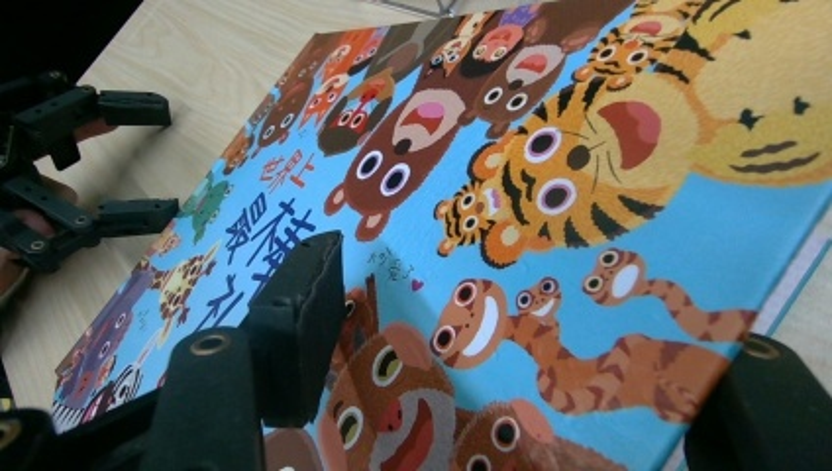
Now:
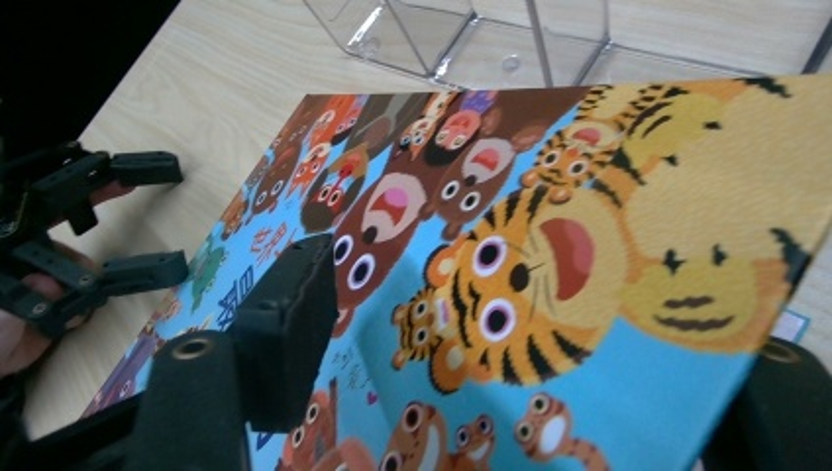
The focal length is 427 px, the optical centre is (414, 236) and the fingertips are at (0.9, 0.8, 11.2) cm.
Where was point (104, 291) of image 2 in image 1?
[100, 232]
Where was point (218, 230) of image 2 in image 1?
[219, 167]
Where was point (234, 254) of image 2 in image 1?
[240, 185]
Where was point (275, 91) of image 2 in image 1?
[282, 34]
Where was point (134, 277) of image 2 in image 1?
[129, 221]
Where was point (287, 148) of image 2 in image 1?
[296, 84]
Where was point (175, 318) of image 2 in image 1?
[174, 251]
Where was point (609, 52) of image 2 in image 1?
out of view
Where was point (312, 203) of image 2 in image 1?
[331, 128]
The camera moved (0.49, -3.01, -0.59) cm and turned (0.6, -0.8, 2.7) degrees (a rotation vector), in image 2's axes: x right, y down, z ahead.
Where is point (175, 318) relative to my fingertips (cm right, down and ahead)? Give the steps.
Same point in image 1: (174, 251)
Lens distortion: small
With the camera's turn undone = (174, 251) rotated by (-0.6, 0.8, -2.7) degrees = (183, 266)
Disparity in y = 266 − 318 = -52 px
Pixels from centre = 266 − 236 = 30 px
Depth = (focal length × move down − pixels from centre × move ahead) ÷ disparity = (427 × (-3.01) − 30 × (-0.59)) ÷ (-52) = (-1285.27 − (-17.7)) ÷ (-52) = -1267.57 ÷ (-52) = 24.4 cm
Right of the camera = (x − centre x) × depth ÷ focal length = (175 − 414) × 24.4 ÷ 427 = -13.7 cm
Down from the camera = (y − centre y) × depth ÷ focal length = (318 − 236) × 24.4 ÷ 427 = 4.7 cm
Offset = (right, down, depth) − fingertips = (-13.7, 4.7, 24.4) − (0.9, 0.8, 11.2) = (-14.6, 3.9, 13.2) cm
Would closing now pinch that exact spot? no
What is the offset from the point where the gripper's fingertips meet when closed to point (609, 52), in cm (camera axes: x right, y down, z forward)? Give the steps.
Same point in image 1: out of view, so can't triangulate
Depth by eye ≈ 20.3 cm
Right of the camera ≈ 9.4 cm
Down from the camera ≈ -8.9 cm
Offset = (right, down, depth) − fingertips = (9.4, -8.9, 20.3) − (0.9, 0.8, 11.2) = (8.5, -9.7, 9.1) cm
Would closing now pinch that exact spot? no
